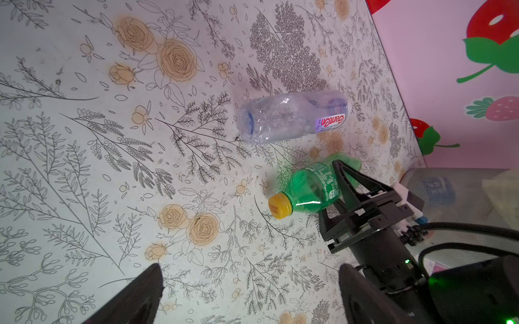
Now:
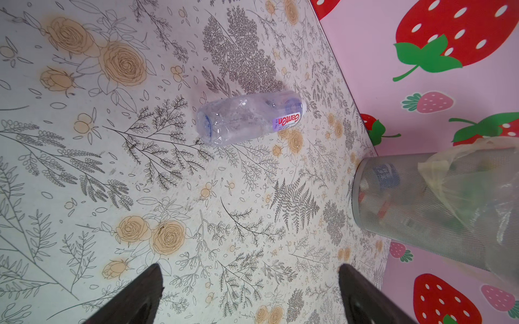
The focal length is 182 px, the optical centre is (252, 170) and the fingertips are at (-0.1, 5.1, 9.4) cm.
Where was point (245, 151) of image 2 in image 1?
[282, 151]
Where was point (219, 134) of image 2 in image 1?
[260, 132]
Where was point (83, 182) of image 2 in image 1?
[135, 169]
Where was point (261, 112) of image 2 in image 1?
[303, 111]
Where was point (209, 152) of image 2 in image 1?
[247, 149]
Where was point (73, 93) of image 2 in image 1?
[133, 87]
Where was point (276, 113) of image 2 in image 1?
[319, 113]
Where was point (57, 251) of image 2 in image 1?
[111, 229]
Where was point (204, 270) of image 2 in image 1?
[233, 265]
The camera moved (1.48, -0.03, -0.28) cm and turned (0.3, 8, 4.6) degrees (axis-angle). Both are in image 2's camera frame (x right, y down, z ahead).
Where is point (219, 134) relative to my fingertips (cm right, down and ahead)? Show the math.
Match in image 1: (260, 132)
Lens distortion: small
With the camera's turn undone = (260, 132) rotated by (-0.3, -8, -4.6) degrees = (232, 133)
Shift in x = 232 - 219 = 13 px
Pixels from centre = 232 - 252 = -20 px
Depth = (focal length · move right - pixels from centre · move ahead) / shift = (182 · 1.48 - (-20) · (-0.28)) / 13 = (269.36 - 5.6) / 13 = 263.76 / 13 = 20.3 cm
Right of the camera ≈ -3.7 cm
Down from the camera ≈ -3.7 cm
From the fingertips = (right, down, depth) - fingertips = (-3.7, -3.7, 20.3) - (-0.1, 5.1, 9.4) = (-3.6, -8.8, 10.9) cm
Between the fingers? no
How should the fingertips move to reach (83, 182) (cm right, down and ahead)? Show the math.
Match in image 1: (135, 169)
Lens distortion: small
With the camera's turn undone = (135, 169) rotated by (-0.3, -8, -4.6) degrees = (96, 181)
Shift in x = 96 - 83 = 13 px
Pixels from centre = 96 - 252 = -156 px
Depth = (focal length · move right - pixels from centre · move ahead) / shift = (182 · 1.48 - (-156) · (-0.28)) / 13 = (269.36 - 43.68) / 13 = 225.68 / 13 = 17.4 cm
Right of the camera = (x - centre x) · depth / focal length = (83 - 252) · 17.4 / 182 = -16.2 cm
Down from the camera = (y - centre y) · depth / focal length = (182 - 170) · 17.4 / 182 = 1.1 cm
From the fingertips = (right, down, depth) - fingertips = (-16.2, 1.1, 17.4) - (-0.1, 5.1, 9.4) = (-16.1, -4.0, 8.0) cm
Between the fingers? no
